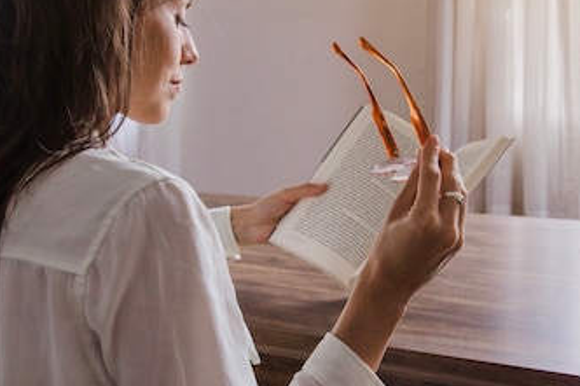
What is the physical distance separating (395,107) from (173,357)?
2.32 m

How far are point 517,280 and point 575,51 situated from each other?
4.92ft

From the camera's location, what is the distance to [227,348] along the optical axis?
641 millimetres

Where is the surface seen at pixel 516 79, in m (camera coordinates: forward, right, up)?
(2.50, 0.64, 0.32)

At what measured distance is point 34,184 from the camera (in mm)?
711

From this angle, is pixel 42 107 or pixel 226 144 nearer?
pixel 42 107

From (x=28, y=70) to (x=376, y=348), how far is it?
1.14 feet

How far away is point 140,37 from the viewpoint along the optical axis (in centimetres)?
79

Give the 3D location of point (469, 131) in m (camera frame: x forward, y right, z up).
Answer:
(2.56, 0.52, 0.18)

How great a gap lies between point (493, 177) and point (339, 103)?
0.67 meters

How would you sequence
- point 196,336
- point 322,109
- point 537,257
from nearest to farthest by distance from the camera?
1. point 196,336
2. point 537,257
3. point 322,109

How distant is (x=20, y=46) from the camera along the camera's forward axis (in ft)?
2.34

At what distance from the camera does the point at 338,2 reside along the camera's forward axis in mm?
2916

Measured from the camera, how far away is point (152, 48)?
806 mm

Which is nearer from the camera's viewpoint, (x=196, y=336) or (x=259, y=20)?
(x=196, y=336)

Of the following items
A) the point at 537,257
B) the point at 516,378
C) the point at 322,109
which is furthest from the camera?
the point at 322,109

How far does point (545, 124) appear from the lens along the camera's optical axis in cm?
244

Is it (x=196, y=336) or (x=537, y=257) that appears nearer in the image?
(x=196, y=336)

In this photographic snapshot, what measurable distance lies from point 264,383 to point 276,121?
2.27 m

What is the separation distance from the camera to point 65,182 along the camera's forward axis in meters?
0.69

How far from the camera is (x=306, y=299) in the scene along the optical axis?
1.02 metres

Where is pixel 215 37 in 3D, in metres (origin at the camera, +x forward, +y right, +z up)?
(3.20, -0.26, 0.55)

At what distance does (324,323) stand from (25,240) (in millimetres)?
332
